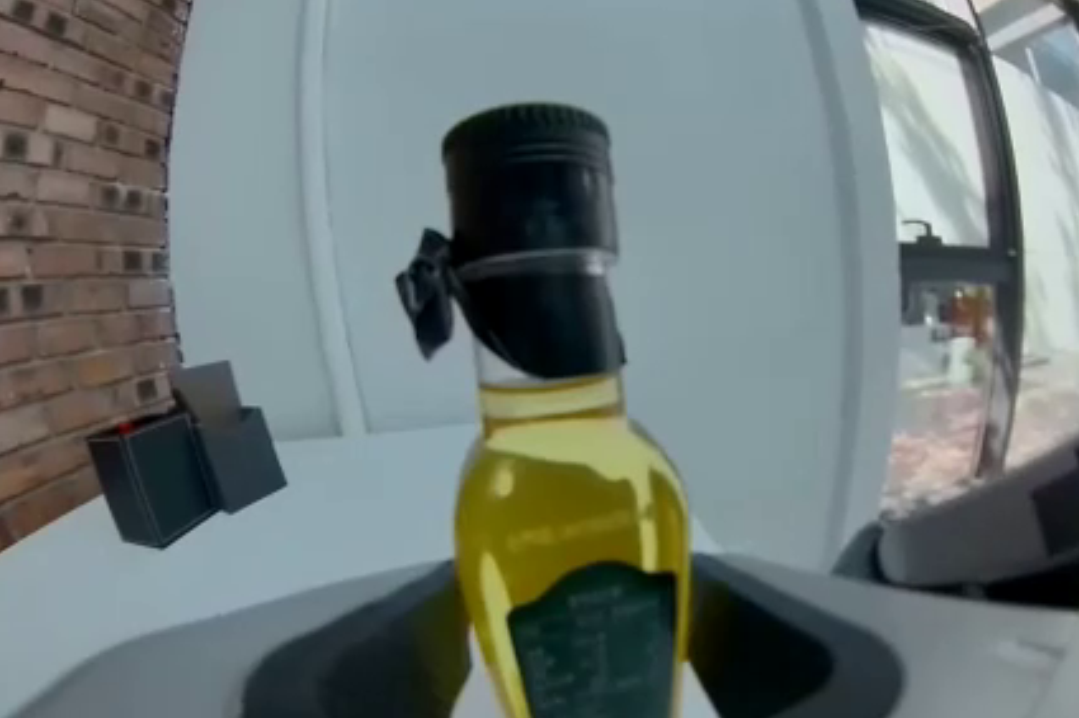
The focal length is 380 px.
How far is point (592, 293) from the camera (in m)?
0.092
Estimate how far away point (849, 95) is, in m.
0.452
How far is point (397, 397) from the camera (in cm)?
58.6
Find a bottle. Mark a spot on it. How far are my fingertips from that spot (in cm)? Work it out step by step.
Where the fingertips would meet: at (584, 547), depth: about 11.0 cm
Bottle: at (572, 506), depth: about 8.5 cm
Ahead = object depth - fingertip depth = 8.5 - 11.0 = -2.5 cm
Right of the fingertips: about -0.5 cm
Down from the fingertips: about -2.2 cm
Distance = sqrt(ahead^2 + right^2 + down^2) = sqrt((-2.5)^2 + (-0.5)^2 + (-2.2)^2) = 3.4 cm
